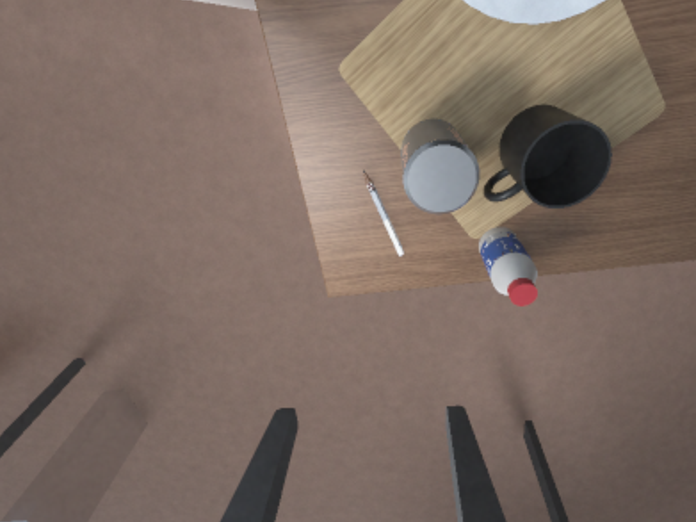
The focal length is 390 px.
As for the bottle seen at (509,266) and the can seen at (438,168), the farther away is the bottle.
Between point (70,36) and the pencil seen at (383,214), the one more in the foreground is the pencil seen at (383,214).
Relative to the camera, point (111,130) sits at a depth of 140.1 centimeters.
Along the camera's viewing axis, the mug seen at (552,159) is 45.4 centimeters out.
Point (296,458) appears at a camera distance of 222.2 centimeters.
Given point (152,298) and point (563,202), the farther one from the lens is point (152,298).
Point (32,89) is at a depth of 136.4 centimeters.
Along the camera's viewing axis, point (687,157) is 44.0 centimeters out.
